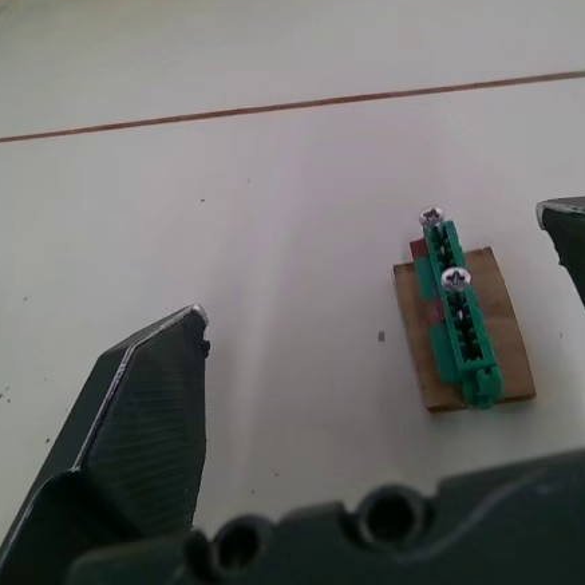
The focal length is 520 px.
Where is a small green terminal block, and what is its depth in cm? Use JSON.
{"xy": [462, 344], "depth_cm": 11.5}
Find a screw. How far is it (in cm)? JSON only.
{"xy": [455, 277], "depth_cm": 12.3}
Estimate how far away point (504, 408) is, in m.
0.114
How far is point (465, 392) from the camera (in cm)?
11.3
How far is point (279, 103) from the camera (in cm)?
18.1
